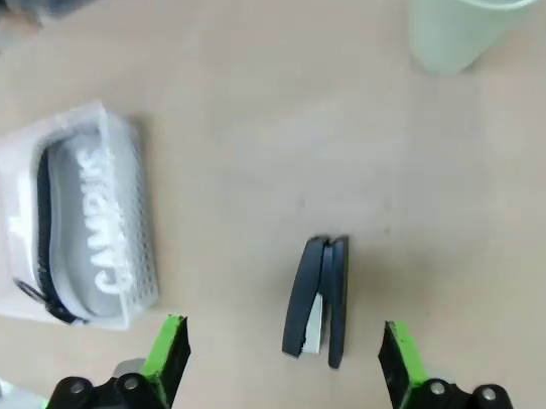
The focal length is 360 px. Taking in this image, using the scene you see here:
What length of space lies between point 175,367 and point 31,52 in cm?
52.9

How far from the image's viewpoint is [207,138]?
35.3 centimetres

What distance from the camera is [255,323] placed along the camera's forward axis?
34.8cm

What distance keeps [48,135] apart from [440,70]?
375mm

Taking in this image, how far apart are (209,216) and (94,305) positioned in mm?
142

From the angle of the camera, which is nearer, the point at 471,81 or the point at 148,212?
the point at 471,81

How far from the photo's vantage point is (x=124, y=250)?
327 millimetres

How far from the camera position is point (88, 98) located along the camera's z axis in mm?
393

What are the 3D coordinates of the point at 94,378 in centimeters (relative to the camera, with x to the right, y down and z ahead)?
(-24.2, 23.5, 41.1)

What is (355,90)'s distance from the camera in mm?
316

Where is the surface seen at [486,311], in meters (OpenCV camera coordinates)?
(0.203, 0.100, 0.293)

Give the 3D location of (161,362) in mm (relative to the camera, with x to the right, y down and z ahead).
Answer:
(-37, 53, 110)

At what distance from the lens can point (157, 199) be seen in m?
0.369

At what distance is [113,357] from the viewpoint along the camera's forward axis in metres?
0.398

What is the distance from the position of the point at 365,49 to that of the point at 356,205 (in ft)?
0.479

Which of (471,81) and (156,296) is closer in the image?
(471,81)

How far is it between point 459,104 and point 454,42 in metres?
0.085

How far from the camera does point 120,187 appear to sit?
1.076ft

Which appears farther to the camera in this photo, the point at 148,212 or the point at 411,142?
the point at 148,212

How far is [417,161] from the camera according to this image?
0.999 ft

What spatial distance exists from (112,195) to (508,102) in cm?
38.4
